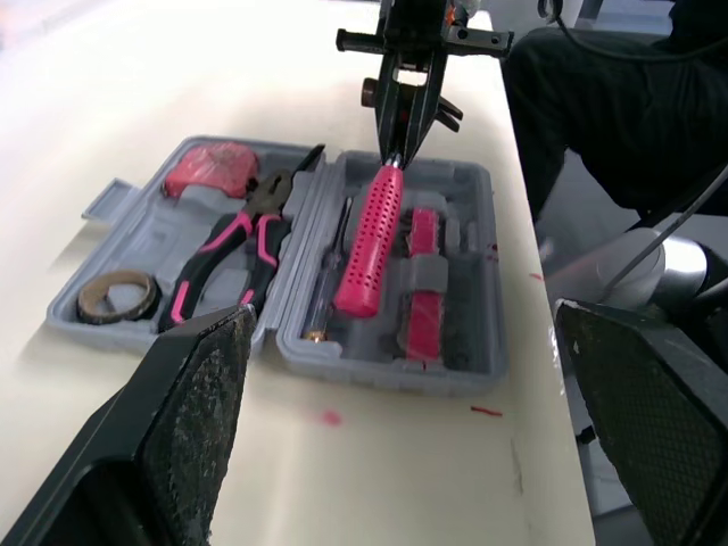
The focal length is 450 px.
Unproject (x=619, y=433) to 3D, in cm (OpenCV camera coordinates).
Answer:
(4.5, 2.8, 7.9)

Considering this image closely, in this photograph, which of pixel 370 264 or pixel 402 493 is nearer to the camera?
pixel 402 493

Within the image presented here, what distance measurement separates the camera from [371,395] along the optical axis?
222mm

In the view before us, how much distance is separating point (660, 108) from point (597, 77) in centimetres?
12.0

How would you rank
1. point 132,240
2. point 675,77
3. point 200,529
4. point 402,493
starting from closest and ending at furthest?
point 200,529 → point 402,493 → point 132,240 → point 675,77

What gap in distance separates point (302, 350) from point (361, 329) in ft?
0.118

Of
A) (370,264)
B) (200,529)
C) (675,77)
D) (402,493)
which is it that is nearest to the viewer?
(200,529)

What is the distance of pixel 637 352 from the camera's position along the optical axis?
7.3 centimetres

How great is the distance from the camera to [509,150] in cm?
38.2

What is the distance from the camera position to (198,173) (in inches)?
12.78

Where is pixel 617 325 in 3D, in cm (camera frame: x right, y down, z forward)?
(4.5, 0.9, 8.0)

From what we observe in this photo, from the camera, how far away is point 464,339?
0.795ft

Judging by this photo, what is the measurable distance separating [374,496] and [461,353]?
8.4 centimetres

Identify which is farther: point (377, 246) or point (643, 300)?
point (643, 300)

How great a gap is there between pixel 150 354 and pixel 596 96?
0.887 meters

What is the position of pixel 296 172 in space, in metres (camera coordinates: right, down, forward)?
(-0.054, -0.077, 0.336)

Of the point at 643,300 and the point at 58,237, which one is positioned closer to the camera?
the point at 58,237

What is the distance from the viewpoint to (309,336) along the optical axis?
9.16 inches

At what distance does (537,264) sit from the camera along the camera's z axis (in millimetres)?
291

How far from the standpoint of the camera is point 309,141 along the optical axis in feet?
1.261

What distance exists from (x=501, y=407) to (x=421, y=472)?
0.051 metres

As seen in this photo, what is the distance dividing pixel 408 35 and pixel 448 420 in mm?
214

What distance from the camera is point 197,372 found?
0.070 metres
